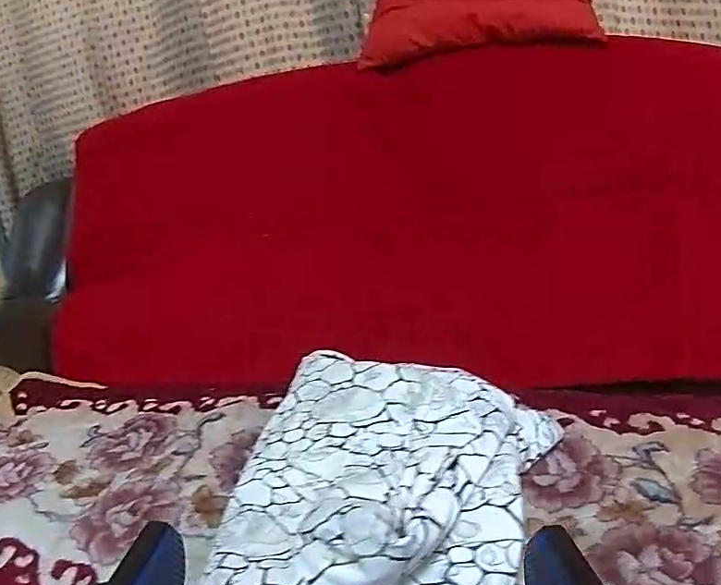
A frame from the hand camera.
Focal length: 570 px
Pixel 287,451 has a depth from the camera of 47.8 cm.
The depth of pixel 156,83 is 115.5 cm.
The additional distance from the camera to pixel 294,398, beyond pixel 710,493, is 12.9 cm.
